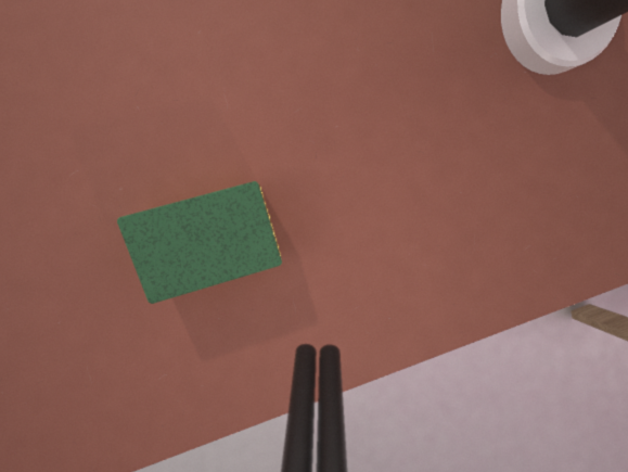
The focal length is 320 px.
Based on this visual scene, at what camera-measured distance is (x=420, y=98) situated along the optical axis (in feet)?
0.824

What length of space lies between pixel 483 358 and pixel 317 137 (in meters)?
1.409

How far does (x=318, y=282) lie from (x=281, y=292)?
0.099 ft

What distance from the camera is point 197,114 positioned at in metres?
0.231

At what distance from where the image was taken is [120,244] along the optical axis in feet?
0.772

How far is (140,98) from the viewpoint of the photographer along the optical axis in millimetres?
225

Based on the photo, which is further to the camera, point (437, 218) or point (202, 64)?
point (437, 218)

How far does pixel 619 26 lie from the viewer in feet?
0.873

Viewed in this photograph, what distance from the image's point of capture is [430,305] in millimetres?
274

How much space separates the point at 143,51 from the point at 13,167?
11.6 cm

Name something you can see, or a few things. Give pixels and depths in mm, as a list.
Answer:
- sponge (201, 241): 205 mm

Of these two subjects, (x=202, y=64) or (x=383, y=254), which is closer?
(x=202, y=64)

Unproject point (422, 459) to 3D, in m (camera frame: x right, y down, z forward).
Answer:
(0.463, 0.949, 1.338)

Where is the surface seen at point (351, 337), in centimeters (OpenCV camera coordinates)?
(3.2, 8.6, 26.8)

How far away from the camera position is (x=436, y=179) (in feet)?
0.857

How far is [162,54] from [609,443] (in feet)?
7.322

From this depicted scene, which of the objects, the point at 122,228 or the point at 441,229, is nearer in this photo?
the point at 122,228

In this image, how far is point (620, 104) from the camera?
0.275 metres
